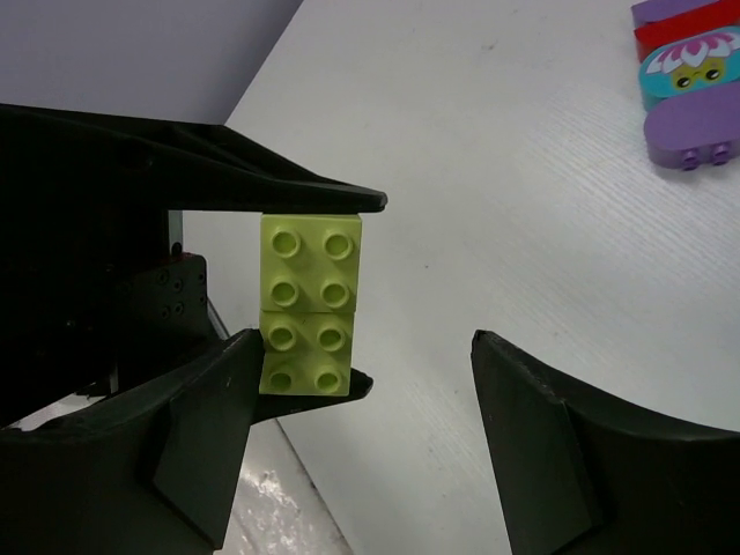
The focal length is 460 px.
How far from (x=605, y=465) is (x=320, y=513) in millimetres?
419

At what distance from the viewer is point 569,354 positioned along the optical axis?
1.081 feet

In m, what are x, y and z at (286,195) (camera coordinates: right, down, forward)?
(-0.025, -0.025, 0.142)

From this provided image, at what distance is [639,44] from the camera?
0.313m

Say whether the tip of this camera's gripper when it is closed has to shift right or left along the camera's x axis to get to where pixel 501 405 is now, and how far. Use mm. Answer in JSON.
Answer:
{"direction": "right", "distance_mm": 34}

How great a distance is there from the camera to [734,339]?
0.911 feet

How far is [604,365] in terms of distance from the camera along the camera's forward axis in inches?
12.42

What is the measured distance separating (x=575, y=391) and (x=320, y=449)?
0.386 meters

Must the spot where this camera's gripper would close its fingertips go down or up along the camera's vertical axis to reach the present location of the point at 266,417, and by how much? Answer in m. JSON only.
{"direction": "down", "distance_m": 0.030}

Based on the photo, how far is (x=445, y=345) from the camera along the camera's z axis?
386mm

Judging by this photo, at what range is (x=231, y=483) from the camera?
4.65 inches

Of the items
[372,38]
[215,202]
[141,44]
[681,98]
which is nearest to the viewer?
[215,202]

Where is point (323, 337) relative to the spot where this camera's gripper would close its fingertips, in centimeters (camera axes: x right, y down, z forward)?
(-1.4, 0.0, 0.4)

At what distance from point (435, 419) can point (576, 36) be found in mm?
335

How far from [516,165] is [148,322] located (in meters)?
0.313

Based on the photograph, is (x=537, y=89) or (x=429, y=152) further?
(x=429, y=152)

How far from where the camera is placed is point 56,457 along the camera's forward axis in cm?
5.3

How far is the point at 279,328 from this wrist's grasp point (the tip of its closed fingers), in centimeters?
2.9

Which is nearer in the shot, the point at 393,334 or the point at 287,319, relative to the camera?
the point at 287,319

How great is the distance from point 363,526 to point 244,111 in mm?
514

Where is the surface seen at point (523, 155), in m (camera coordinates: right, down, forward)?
(0.130, -0.100, 0.376)

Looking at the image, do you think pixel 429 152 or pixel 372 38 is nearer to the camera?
pixel 429 152

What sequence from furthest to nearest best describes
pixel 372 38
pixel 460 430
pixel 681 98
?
pixel 372 38
pixel 460 430
pixel 681 98

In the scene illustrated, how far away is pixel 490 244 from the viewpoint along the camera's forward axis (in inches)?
14.90

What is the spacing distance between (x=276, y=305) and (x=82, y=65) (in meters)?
0.555

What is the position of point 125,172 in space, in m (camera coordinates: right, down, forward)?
(-0.065, -0.028, 0.122)

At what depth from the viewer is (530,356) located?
0.377 ft
